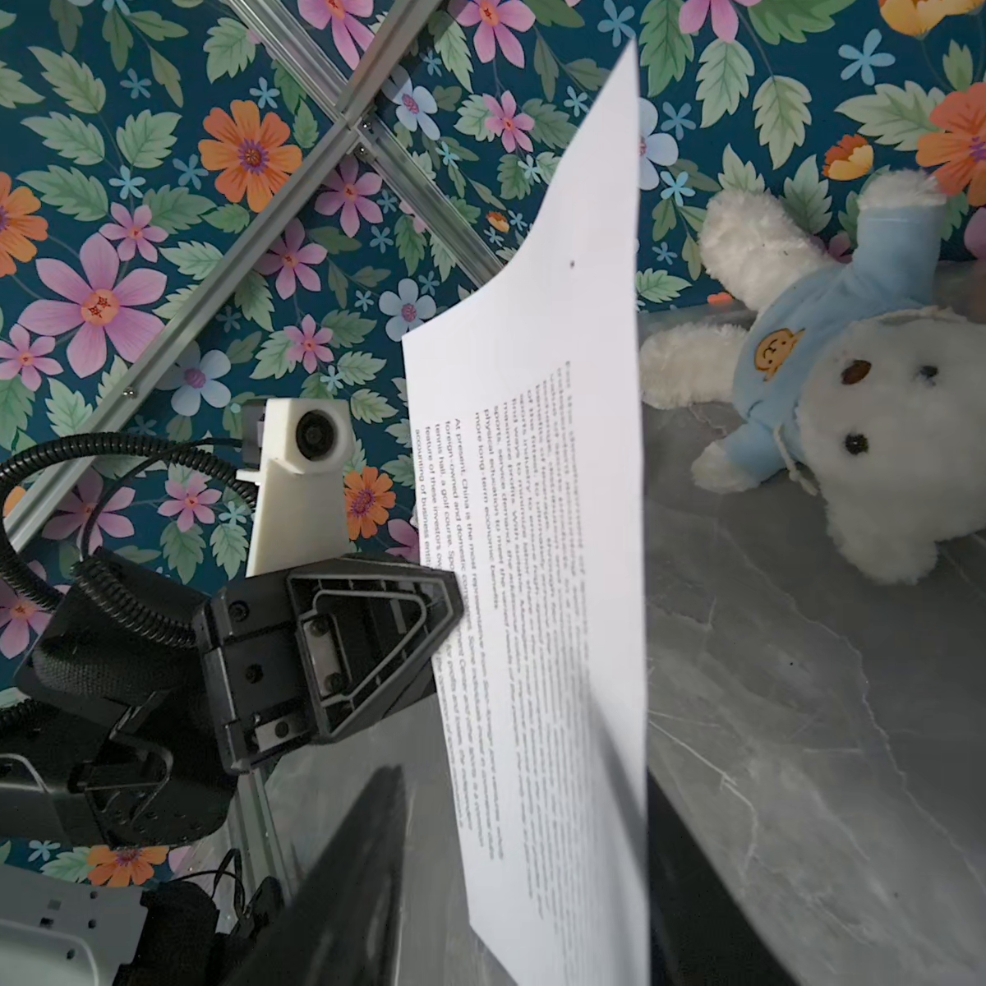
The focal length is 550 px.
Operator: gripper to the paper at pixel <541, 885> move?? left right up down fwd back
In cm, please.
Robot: 1.3 centimetres right, 7.0 centimetres down, 2.5 centimetres forward
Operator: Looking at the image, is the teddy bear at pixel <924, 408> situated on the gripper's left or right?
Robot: right
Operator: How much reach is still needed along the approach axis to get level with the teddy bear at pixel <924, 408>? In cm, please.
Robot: 20.4 centimetres
